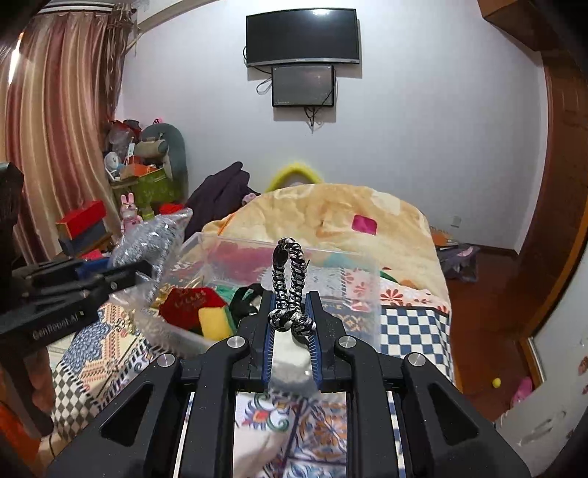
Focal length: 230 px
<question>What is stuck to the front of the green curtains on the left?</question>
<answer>The curtains are brown and beige, not green.</answer>
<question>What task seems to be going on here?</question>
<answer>Robot grippers seem to be handling items in or around a clear plastic bin on a bed.</answer>
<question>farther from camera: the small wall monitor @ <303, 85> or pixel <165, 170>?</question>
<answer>pixel <165, 170></answer>
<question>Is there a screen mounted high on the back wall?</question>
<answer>Yes, there is.</answer>
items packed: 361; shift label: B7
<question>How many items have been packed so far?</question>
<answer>361 items</answer>
